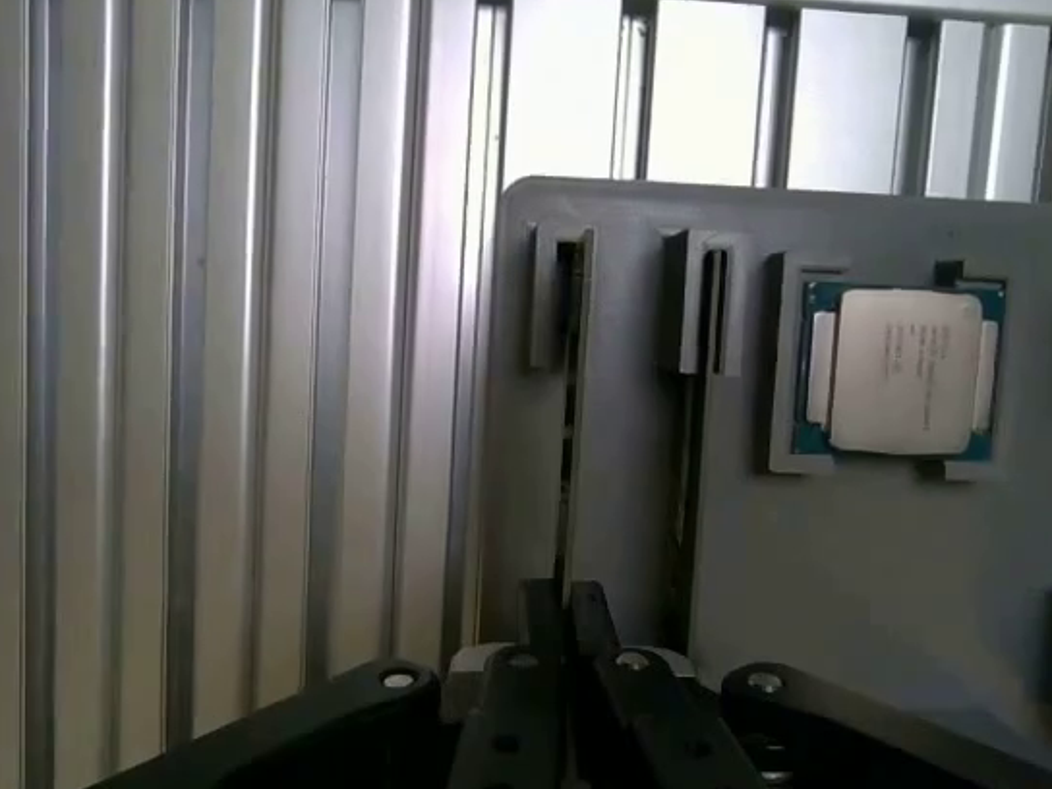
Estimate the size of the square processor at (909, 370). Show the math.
Actual size ≈ 5.2 cm
Endpoints: (801, 365), (994, 374)
Size in the image = √((994 − 801)² + (374 − 365)²) = 193 px
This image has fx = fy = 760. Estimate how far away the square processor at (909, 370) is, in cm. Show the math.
Depth = focal length × actual size ÷ size in the image = 760 × 5.2 ÷ 193 = 20.5 cm
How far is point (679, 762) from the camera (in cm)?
8.1
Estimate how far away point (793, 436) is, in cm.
20.2
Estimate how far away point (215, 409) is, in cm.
21.0
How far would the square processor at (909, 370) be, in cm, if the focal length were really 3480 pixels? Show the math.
Depth = focal length × actual size ÷ size in the image = 3480 × 5.2 ÷ 193 = 93.8 cm
